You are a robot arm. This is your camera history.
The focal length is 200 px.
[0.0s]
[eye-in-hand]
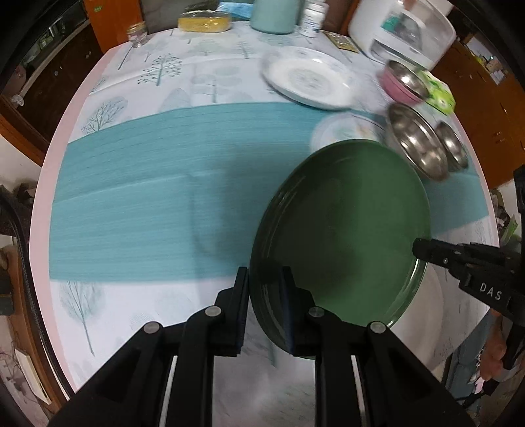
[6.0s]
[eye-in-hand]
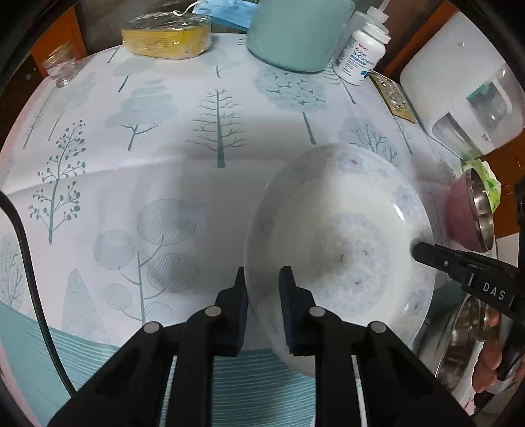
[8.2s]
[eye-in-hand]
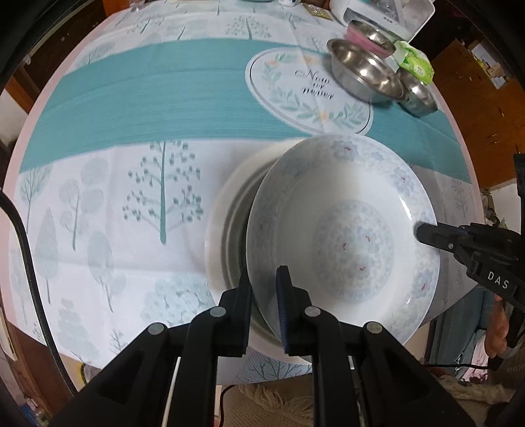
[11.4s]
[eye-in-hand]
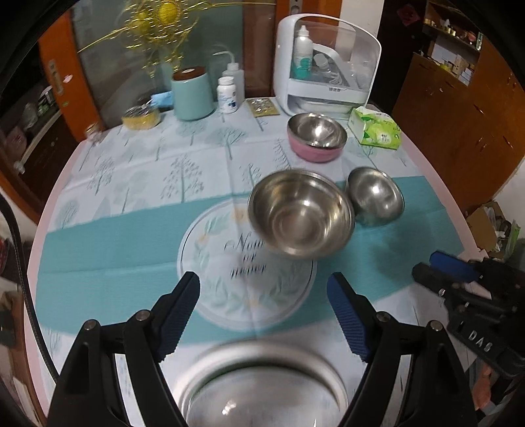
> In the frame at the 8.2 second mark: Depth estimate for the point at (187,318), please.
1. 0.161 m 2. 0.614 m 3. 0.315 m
1
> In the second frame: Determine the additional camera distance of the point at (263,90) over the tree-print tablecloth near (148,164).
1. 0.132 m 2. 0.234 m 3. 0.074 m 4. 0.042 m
4
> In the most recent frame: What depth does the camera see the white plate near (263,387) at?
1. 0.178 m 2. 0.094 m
1
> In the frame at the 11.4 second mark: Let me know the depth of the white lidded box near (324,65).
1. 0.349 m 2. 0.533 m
1
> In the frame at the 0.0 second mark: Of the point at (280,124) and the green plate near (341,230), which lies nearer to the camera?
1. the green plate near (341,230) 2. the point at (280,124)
1
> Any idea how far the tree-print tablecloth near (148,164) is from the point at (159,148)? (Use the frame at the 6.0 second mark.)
0.016 m
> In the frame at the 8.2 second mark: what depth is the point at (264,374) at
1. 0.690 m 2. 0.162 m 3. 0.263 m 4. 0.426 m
2
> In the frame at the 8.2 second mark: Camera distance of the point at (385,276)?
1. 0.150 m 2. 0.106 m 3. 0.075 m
1
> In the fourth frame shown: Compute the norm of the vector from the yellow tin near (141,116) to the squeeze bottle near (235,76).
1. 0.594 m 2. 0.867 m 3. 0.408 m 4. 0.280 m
4
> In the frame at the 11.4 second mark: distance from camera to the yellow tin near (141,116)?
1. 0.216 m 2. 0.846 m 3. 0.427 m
3
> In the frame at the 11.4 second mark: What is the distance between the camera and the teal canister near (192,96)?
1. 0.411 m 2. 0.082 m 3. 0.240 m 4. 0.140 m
1
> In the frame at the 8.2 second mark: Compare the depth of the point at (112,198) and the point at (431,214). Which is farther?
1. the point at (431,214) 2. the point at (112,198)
2
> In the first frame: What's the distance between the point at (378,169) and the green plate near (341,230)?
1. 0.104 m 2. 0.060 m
2
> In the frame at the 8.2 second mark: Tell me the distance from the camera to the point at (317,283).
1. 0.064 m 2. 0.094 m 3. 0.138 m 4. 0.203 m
3
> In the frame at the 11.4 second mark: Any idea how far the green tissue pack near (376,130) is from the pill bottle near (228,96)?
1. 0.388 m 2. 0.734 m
1
